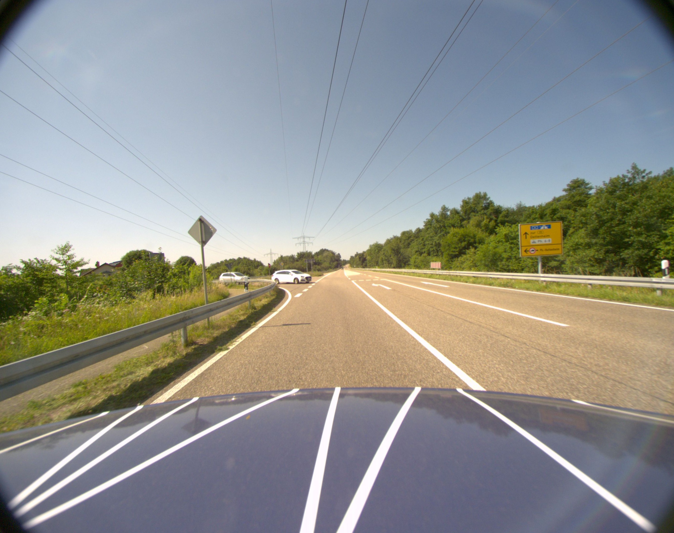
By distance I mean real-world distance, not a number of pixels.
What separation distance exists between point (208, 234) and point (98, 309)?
7.89m

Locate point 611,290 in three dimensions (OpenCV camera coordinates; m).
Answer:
(10.27, 0.79, 8.91)

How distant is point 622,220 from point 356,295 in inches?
770

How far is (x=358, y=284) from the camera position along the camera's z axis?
20.1m

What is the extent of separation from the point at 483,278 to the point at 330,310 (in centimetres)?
1291

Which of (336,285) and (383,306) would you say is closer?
(383,306)

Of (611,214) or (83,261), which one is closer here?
(83,261)

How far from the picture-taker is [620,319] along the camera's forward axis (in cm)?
615

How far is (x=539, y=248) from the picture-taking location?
13.6m

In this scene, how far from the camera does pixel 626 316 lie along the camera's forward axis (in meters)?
6.39

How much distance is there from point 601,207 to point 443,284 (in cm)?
1282

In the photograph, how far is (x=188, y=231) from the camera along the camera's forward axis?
19.6 feet

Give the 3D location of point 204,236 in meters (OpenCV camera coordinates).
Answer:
(-3.40, -0.84, 6.02)

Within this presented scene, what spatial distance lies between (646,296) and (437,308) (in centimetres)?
806

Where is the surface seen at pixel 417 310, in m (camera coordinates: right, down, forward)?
(2.78, 1.45, 8.36)

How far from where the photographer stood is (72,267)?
14319mm

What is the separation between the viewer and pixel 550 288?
10.7 m

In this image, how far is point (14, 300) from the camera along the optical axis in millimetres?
12341

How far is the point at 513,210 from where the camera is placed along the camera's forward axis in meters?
57.1

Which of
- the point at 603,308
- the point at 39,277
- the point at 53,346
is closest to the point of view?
the point at 53,346

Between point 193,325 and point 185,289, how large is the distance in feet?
41.5

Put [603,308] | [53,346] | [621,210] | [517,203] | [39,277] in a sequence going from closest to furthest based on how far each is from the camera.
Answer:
[53,346] → [603,308] → [39,277] → [621,210] → [517,203]

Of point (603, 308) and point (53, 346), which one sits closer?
point (53, 346)
